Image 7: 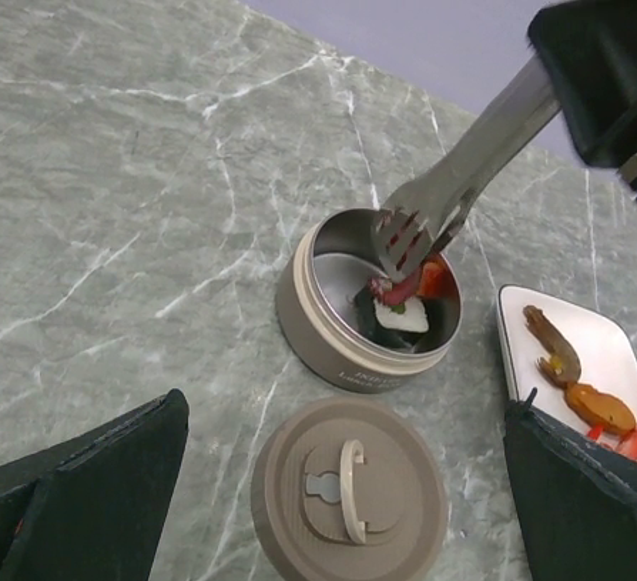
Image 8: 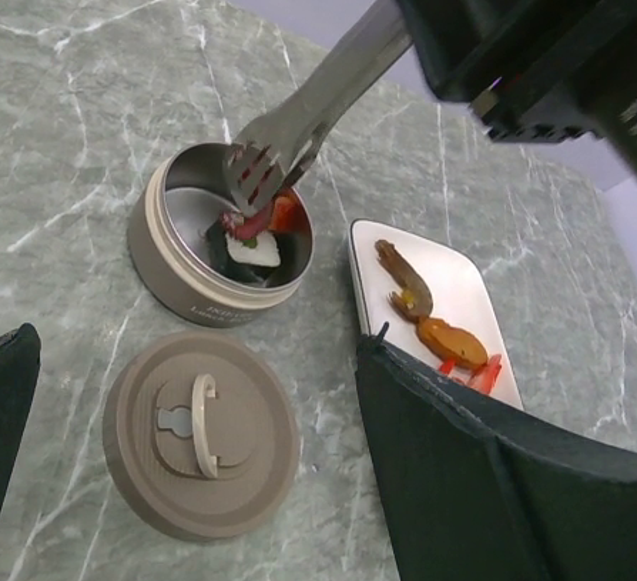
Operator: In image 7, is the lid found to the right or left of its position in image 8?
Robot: Right
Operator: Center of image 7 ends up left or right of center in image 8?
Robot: Left
